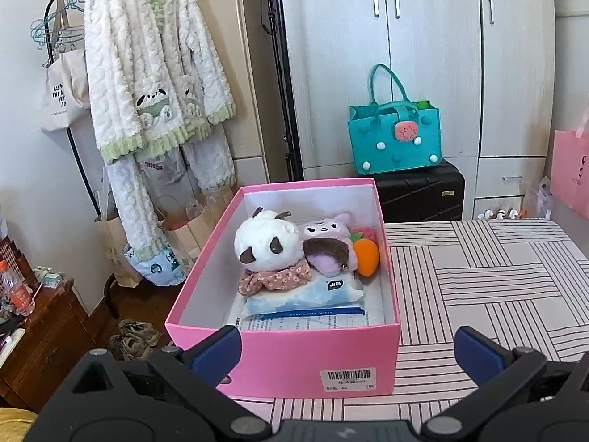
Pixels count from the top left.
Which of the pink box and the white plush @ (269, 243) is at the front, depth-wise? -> The pink box.
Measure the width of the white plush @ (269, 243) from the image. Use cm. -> Approximately 8.1 cm.
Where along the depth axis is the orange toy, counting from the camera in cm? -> Approximately 43.4 cm.
